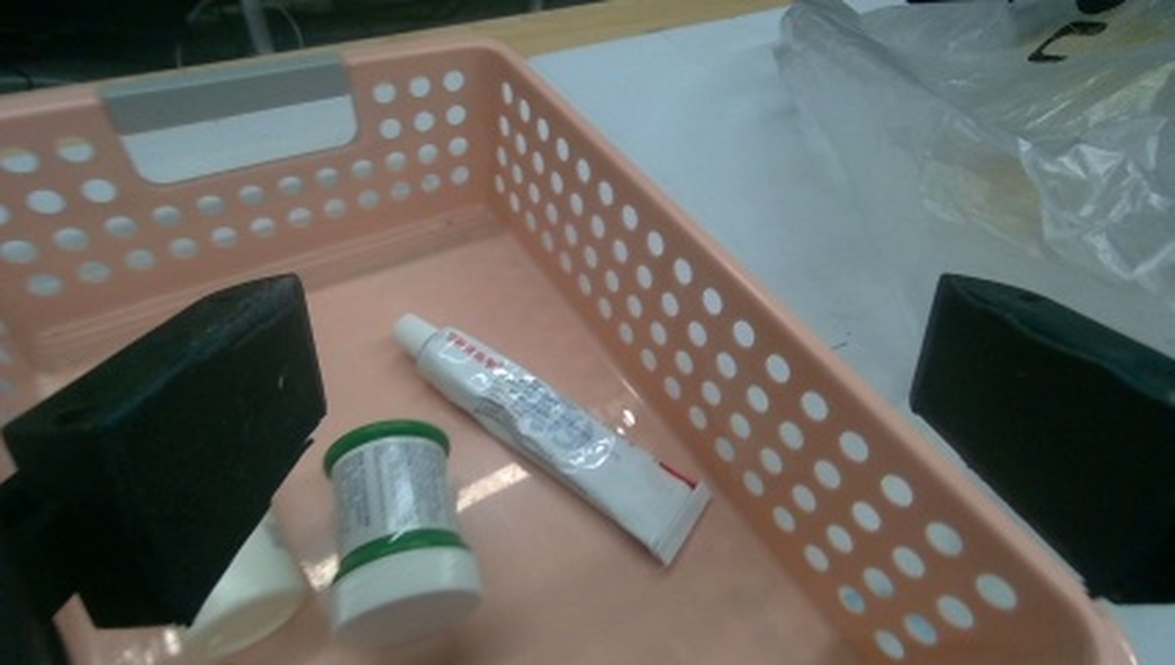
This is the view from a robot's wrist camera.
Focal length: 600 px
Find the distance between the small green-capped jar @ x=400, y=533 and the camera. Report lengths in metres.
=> roughly 0.160 m
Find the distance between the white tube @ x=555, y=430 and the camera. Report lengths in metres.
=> roughly 0.216 m
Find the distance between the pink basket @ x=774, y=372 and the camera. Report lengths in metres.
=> roughly 0.179 m
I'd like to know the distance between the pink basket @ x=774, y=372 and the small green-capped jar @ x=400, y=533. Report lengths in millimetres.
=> roughly 116 mm
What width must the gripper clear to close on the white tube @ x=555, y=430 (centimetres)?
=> roughly 2.5 cm
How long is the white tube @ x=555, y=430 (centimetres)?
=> roughly 13.2 cm
